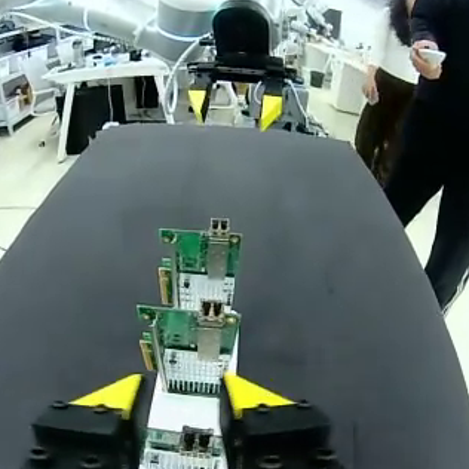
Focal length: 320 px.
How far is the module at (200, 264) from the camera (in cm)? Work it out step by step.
Actual span ≈ 6.4 cm
Edges: (162, 264), (238, 264)
Span in pixels = 238 − 162 = 76 px
Depth = focal length × actual span ÷ span in pixels = 320 × 6.4 ÷ 76 = 26.9 cm
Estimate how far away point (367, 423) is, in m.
0.254
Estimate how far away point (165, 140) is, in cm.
71.9
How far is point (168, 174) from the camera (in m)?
0.598
